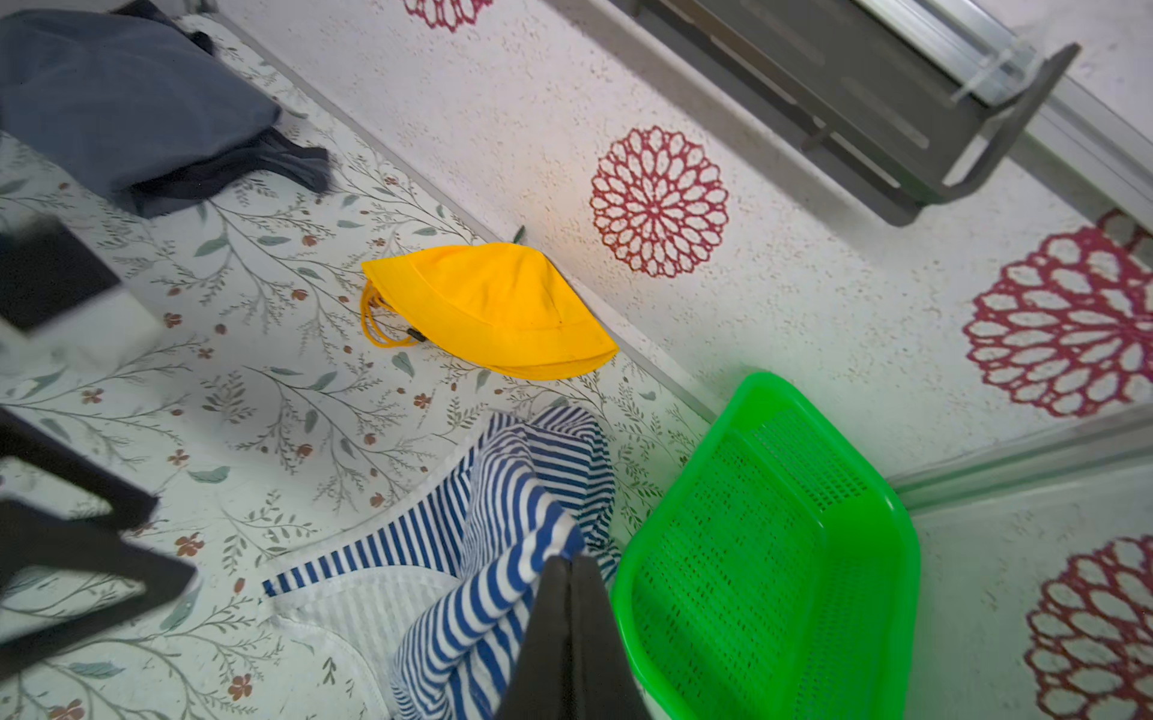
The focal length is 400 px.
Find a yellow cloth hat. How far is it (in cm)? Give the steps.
Location: (490, 301)
Opposite edges: (367, 276), (604, 331)
Size in pixels = √((604 − 367)² + (331 − 276)²) = 243 px
True size ≈ 30.1 cm
Depth = focal length × true size ÷ size in pixels = 400 × 30.1 ÷ 243 = 49.5 cm
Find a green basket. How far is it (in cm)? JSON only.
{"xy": [766, 588], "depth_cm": 47.4}
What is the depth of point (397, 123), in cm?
59.5
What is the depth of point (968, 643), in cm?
38.3
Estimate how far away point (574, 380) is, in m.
0.523
